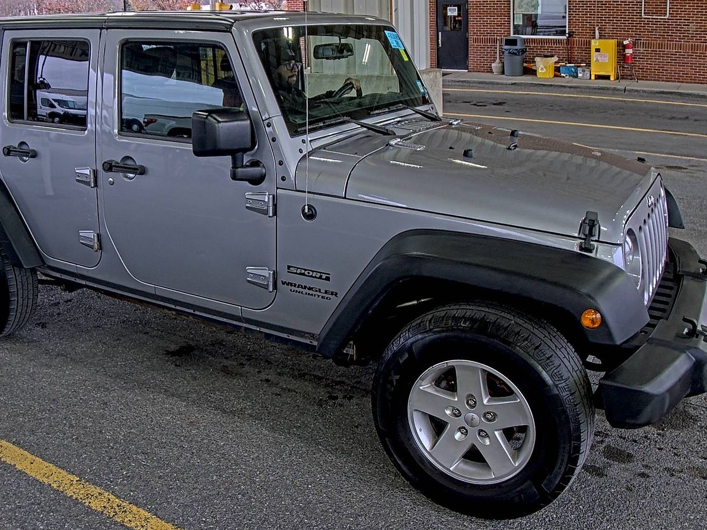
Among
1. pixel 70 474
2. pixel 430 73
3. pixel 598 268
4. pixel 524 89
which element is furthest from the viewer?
pixel 524 89

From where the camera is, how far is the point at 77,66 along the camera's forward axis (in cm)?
464

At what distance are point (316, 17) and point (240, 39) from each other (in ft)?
2.37

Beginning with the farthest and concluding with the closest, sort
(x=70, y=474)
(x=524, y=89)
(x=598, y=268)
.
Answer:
1. (x=524, y=89)
2. (x=70, y=474)
3. (x=598, y=268)

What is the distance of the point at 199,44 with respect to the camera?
4.17 metres

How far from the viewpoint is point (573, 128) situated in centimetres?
1474

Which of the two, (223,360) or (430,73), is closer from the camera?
(223,360)

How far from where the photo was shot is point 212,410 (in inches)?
182

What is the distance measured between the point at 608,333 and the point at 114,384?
2.93 meters

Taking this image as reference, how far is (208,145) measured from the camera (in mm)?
3702

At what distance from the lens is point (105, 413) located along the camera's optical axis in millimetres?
4585

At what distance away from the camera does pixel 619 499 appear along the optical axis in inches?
148

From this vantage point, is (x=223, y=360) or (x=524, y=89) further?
(x=524, y=89)

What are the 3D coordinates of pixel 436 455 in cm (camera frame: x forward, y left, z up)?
(367, -35, -82)

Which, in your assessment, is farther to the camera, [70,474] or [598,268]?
[70,474]

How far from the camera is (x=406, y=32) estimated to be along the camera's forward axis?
13747mm

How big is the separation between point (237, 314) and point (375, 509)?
1260 millimetres

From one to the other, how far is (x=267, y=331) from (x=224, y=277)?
1.17 feet

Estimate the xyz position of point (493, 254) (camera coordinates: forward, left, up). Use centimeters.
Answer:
(346, -56, 4)

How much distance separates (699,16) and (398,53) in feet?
61.1

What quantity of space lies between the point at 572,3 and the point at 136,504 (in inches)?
857

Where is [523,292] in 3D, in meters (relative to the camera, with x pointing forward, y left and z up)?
(3.33, -0.66, -0.11)

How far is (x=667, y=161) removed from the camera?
1160 centimetres
